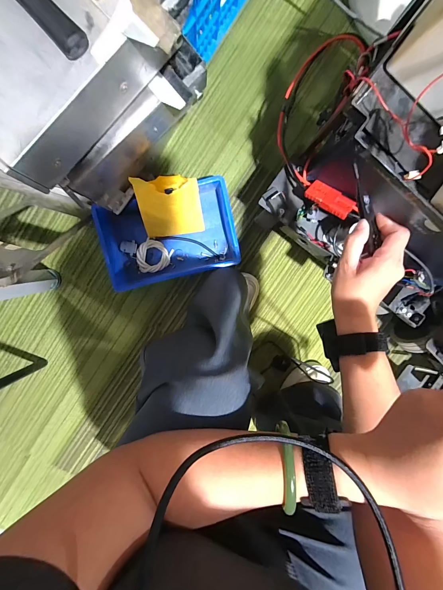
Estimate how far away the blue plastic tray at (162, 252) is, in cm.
64.5
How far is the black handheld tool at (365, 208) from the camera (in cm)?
32.2
